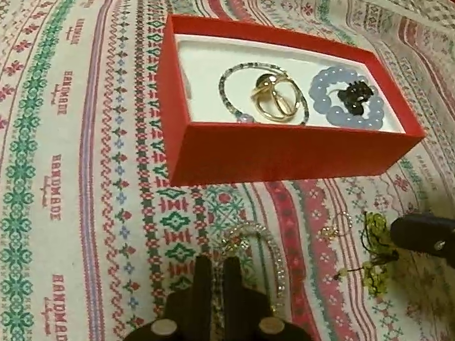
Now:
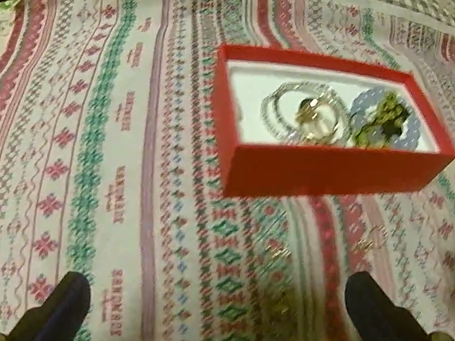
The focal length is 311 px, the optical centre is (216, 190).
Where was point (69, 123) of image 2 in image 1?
[1, 108]
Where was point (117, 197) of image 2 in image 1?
[53, 190]
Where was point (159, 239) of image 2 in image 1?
[101, 236]
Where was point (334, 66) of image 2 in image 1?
[291, 41]
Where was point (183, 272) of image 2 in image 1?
[130, 273]
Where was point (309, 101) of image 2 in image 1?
[267, 78]
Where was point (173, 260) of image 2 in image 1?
[119, 260]
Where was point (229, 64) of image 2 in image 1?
[176, 37]
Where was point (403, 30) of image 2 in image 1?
[361, 11]
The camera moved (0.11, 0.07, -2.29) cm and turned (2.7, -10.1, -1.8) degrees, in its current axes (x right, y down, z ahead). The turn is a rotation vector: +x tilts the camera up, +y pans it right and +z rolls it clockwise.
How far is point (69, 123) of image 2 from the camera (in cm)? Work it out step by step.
In image 1: (1, 108)
Lens distortion: too large to triangulate
Depth: about 21.8 cm
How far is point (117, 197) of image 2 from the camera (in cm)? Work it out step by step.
In image 1: (53, 190)
Lens distortion: too large to triangulate
Depth: about 19.7 cm
